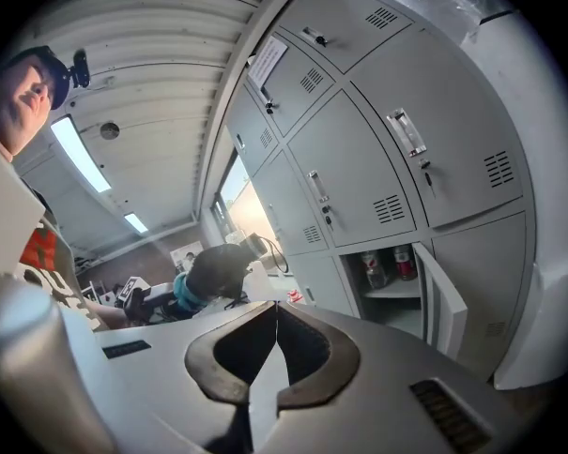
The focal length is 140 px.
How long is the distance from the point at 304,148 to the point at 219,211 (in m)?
3.707

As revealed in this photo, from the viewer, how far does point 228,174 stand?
2.702 meters

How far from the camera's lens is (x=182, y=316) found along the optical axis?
0.663 ft

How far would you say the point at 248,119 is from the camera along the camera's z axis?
1.992 ft

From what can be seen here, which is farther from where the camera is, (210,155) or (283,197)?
(210,155)

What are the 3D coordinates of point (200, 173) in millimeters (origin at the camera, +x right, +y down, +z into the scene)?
(-1681, -1103, 2528)

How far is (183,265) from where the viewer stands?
10.040 feet

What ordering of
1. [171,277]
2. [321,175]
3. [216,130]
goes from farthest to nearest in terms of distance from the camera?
[171,277] → [216,130] → [321,175]

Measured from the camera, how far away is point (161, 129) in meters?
1.337

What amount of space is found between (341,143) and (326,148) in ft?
0.172

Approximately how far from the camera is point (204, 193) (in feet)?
10.384

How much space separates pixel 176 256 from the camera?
147.81 inches

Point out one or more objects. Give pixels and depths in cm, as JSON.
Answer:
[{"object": "umbrella", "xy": [218, 270], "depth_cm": 19.3}]

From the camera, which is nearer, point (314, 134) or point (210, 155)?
point (314, 134)

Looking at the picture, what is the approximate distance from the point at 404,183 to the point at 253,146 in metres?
0.643

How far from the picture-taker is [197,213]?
4.069m

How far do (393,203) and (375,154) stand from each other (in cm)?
13.5

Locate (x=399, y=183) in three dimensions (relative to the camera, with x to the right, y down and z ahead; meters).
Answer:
(0.288, -0.110, 0.293)
